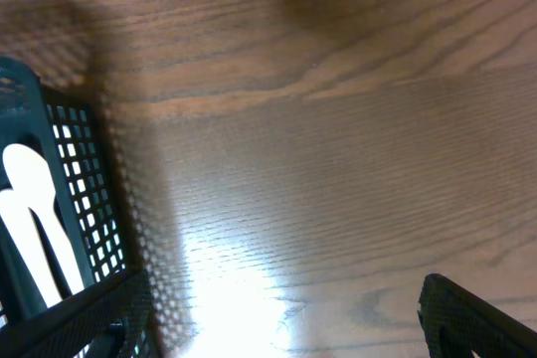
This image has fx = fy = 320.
Q: Which direction along each gripper axis, and how far, to get the fingertips on the black basket seen at (21, 113)?
A: 20.7 cm to the left, then 1.2 cm up, then 17.6 cm forward
Q: I need to center on the white utensil handle seen at (14, 212). Shift left or right?
A: left
Q: Looking down the gripper's axis, how far ahead of the tips is the white utensil handle seen at (14, 212)?
A: 14.7 cm
